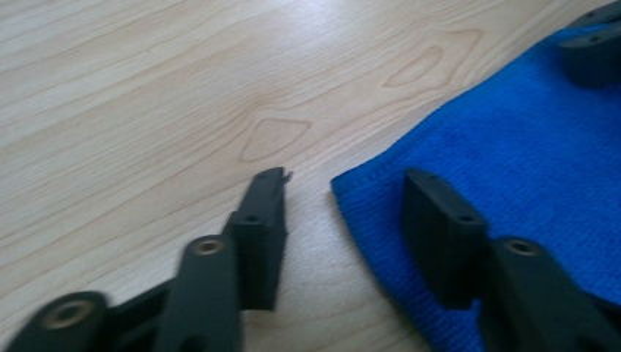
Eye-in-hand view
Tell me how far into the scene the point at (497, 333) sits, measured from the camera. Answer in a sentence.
Along the camera's viewing axis, the point at (497, 333) is 61 millimetres out.
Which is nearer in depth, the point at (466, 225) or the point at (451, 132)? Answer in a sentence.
Comparing how far the point at (466, 225) and the point at (451, 132) are from the camera, the nearer is the point at (466, 225).
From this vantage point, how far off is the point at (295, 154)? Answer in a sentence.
The z-distance from the camera to the point at (295, 154) is 122 millimetres.
